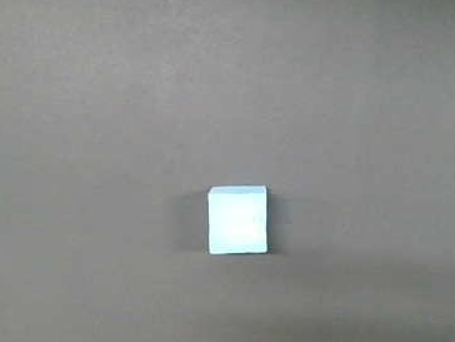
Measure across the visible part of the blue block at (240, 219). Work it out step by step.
Actual size ~ 5.7 cm
Edge pixels: (209, 219), (265, 219)
Apparent size = 265 - 209 = 56 px
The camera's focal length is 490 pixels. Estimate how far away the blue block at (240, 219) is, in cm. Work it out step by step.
Depth = focal length * actual size / apparent size = 490 * 5.7 / 56 = 49.9 cm
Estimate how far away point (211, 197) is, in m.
0.491
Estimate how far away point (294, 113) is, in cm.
51.7
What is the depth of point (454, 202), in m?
0.523
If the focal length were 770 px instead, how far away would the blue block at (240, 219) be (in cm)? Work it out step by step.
Depth = focal length * actual size / apparent size = 770 * 5.7 / 56 = 78.4 cm
